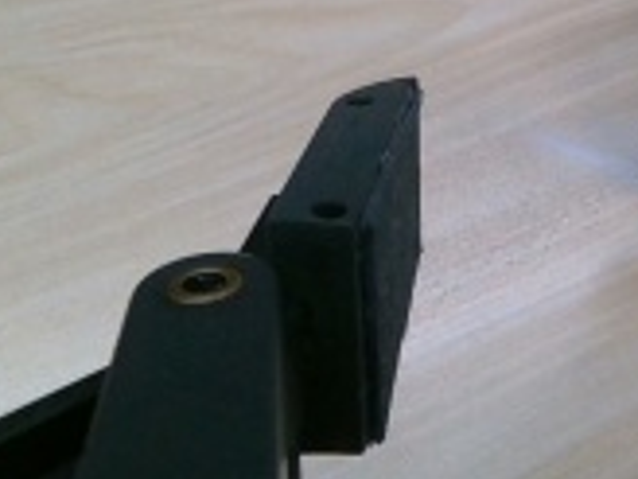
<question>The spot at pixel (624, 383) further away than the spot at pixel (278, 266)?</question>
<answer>yep</answer>
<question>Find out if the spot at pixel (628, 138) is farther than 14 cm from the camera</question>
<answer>yep</answer>
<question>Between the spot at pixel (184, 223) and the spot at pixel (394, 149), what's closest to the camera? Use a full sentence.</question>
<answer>Between the spot at pixel (184, 223) and the spot at pixel (394, 149), the one more in the foreground is the spot at pixel (394, 149).</answer>
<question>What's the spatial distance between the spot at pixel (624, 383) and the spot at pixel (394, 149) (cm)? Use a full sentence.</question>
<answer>The estimated distance from the spot at pixel (394, 149) to the spot at pixel (624, 383) is 11.2 cm.</answer>
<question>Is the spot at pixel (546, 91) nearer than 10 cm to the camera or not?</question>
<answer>nope</answer>
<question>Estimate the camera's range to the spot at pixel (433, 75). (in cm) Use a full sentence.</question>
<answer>The spot at pixel (433, 75) has a depth from the camera of 23.6 cm.</answer>
